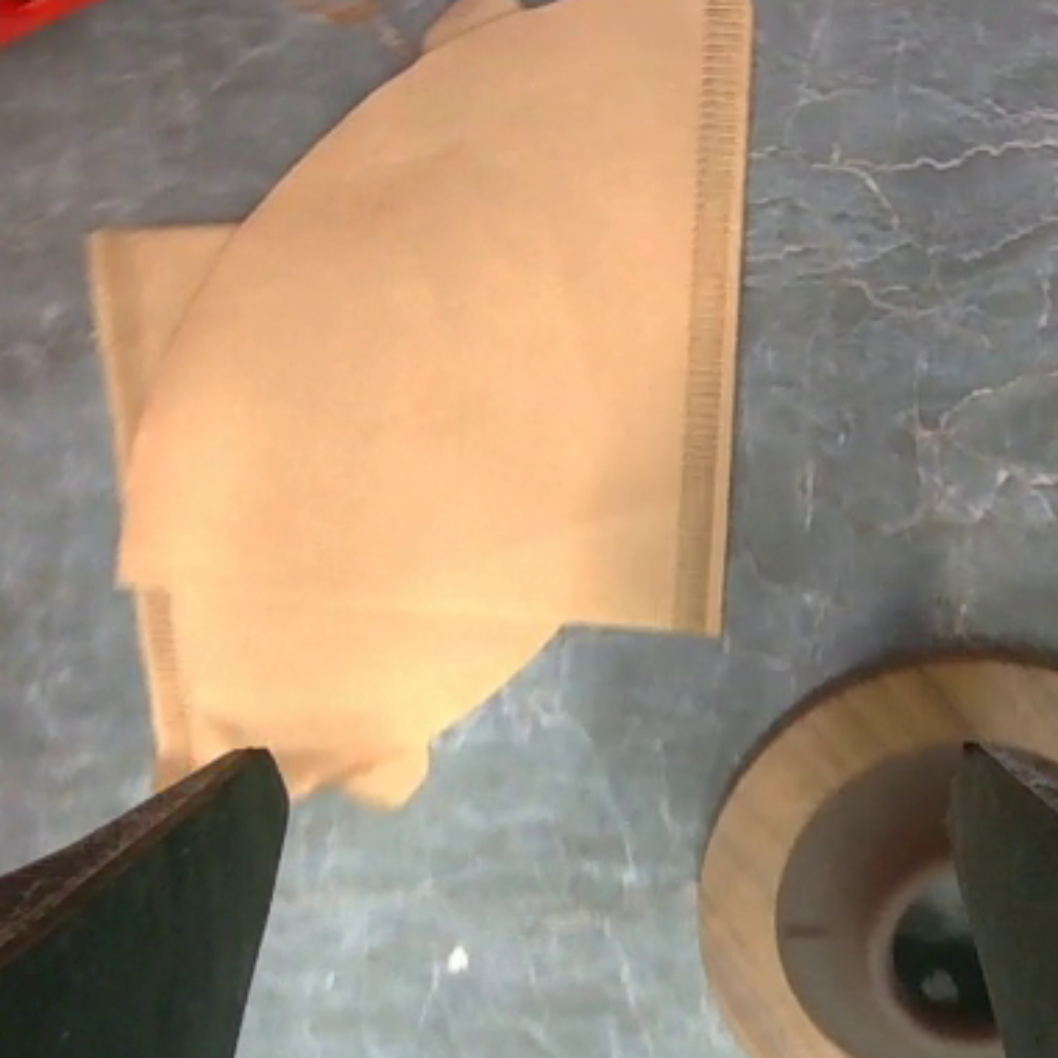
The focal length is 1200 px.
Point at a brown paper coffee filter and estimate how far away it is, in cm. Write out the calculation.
Position in the image: (441, 393)
Edges: (200, 284), (734, 311)
Size in pixels = √((734 - 200)² + (311 - 284)²) = 535 px
Real size ≈ 9.9 cm
Depth = focal length × real size / size in pixels = 1200 × 9.9 / 535 = 22.2 cm
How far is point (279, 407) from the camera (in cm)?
22.6
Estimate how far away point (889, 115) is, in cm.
20.8
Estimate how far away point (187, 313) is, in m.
0.23
